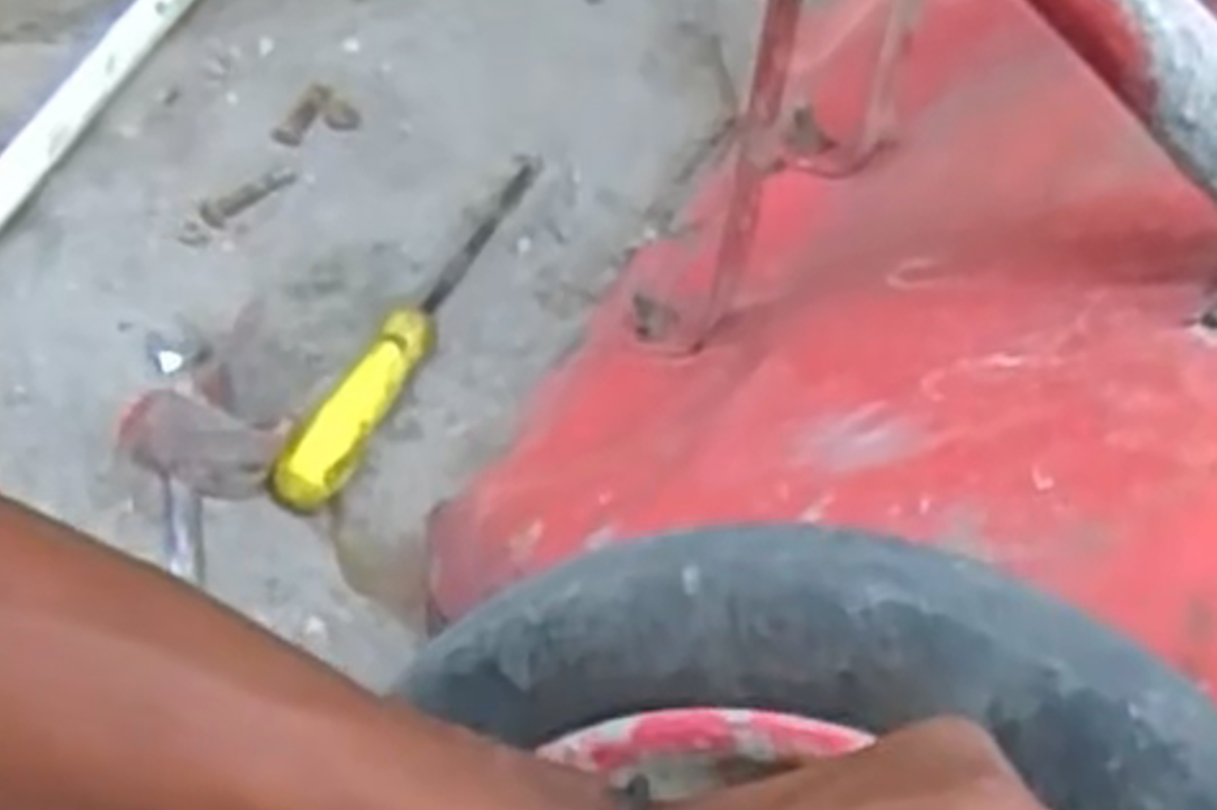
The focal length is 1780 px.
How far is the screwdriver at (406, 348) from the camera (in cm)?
77.2
